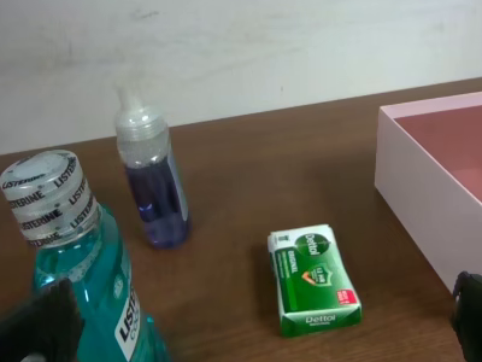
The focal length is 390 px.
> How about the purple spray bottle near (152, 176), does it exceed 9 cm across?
No
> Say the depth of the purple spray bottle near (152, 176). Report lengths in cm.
33.0
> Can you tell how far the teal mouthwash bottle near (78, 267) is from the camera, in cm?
16.8
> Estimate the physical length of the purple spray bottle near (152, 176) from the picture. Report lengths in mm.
138
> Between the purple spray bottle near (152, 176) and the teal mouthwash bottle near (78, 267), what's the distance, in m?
0.166
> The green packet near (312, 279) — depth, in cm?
28.5
